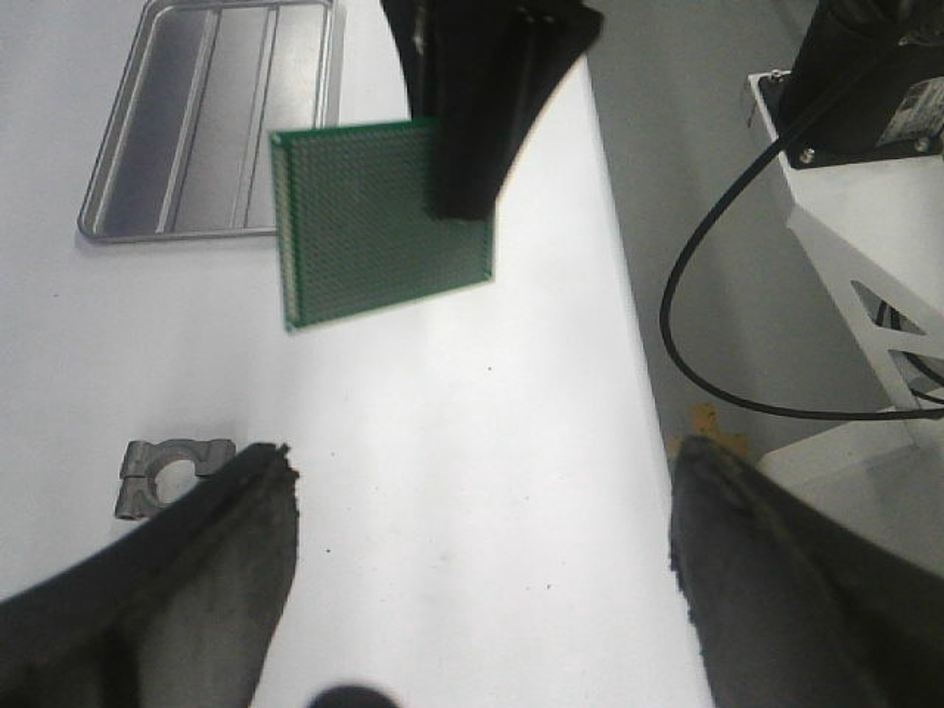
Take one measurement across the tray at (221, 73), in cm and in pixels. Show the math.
True size ≈ 15.3 cm
Edges: (109, 121), (335, 121)
Size in the image = 335 − 109 = 226 px
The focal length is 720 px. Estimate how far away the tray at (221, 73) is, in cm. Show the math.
Depth = focal length × true size / size in the image = 720 × 15.3 / 226 = 48.7 cm
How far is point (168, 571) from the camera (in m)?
0.078
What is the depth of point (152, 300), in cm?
42.5
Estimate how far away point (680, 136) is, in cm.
150.2
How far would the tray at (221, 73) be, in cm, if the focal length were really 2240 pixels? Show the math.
Depth = focal length × true size / size in the image = 2240 × 15.3 / 226 = 151.6 cm
